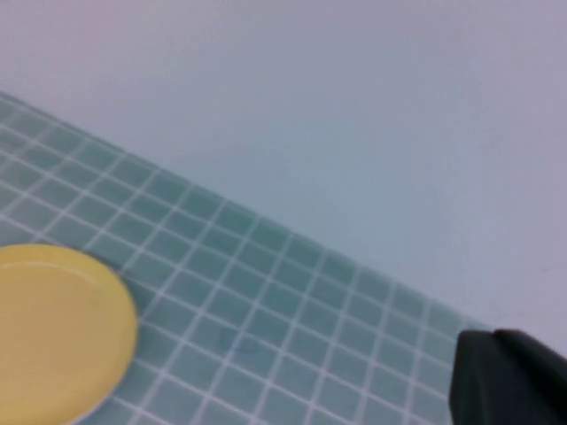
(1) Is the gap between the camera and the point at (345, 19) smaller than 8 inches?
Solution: no
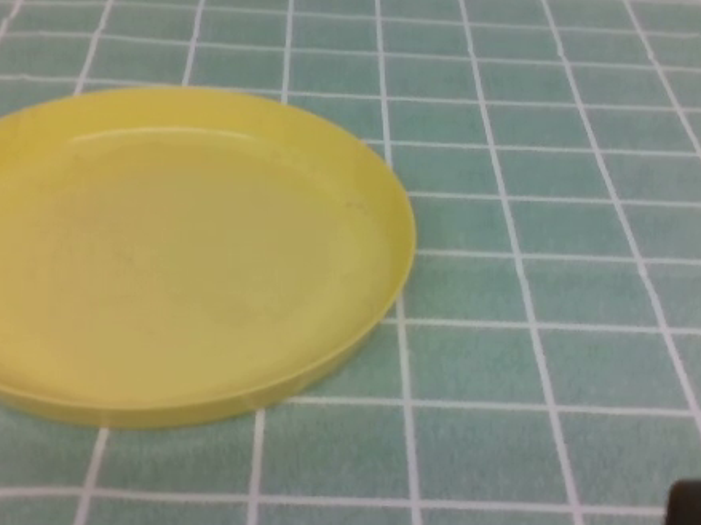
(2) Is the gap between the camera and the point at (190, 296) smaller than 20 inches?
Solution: yes
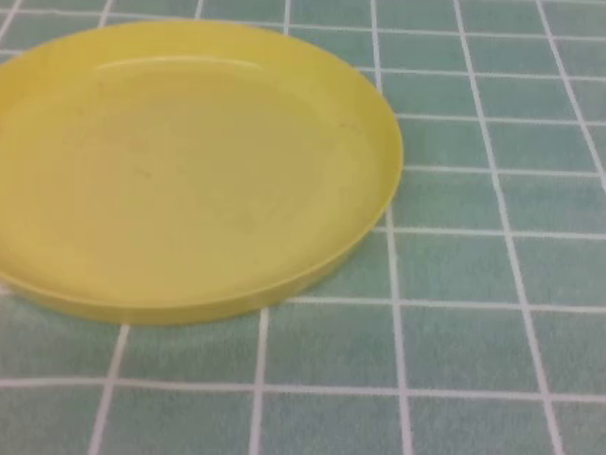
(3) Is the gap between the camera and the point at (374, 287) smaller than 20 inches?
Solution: yes
